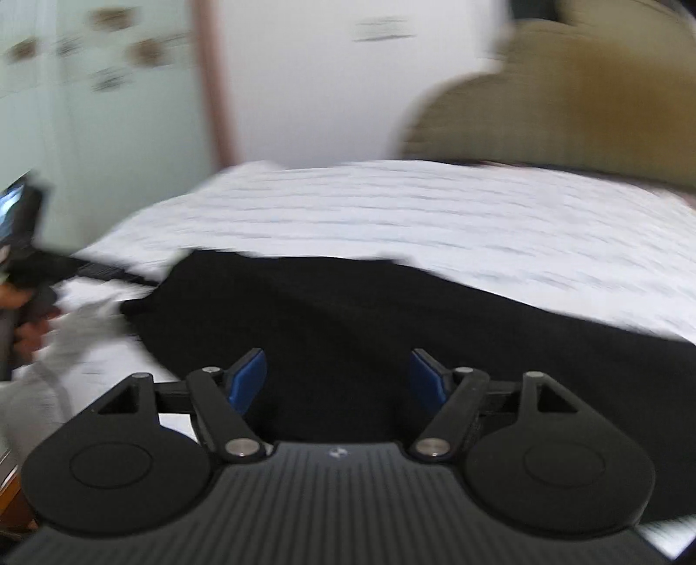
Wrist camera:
Q1. What is the depth value of point column 552, row 403, in centimeters?
A1. approx. 6.9 centimeters

Q2. which one closer to camera, point column 165, row 96 or point column 245, row 216?
A2. point column 245, row 216

Q3. Find which of point column 440, row 342 and point column 359, row 93 lies farther from the camera.
A3. point column 359, row 93

